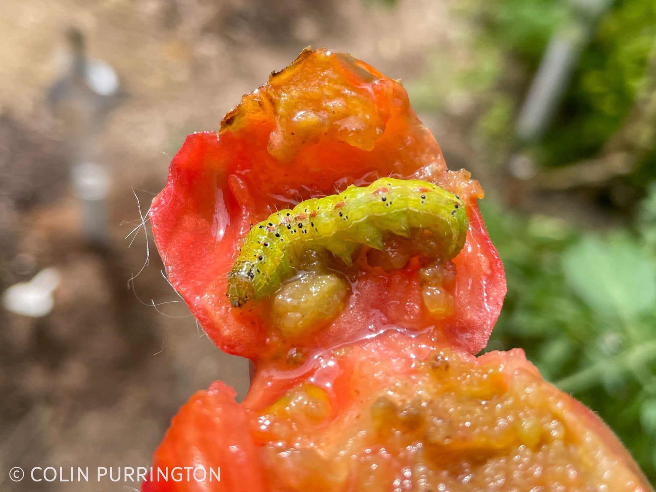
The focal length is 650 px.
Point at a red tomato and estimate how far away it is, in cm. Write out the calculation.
Location: (299, 165)
Endpoints: (170, 165), (493, 246)
Size in the image = sqrt((493 - 170)**2 + (246 - 165)**2) = 333 px
True size ~ 2.7 cm
Depth = focal length * true size / size in the image = 650 * 2.7 / 333 = 5.3 cm
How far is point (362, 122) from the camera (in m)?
0.05
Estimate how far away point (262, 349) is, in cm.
5.1
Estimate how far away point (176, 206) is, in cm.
5.1
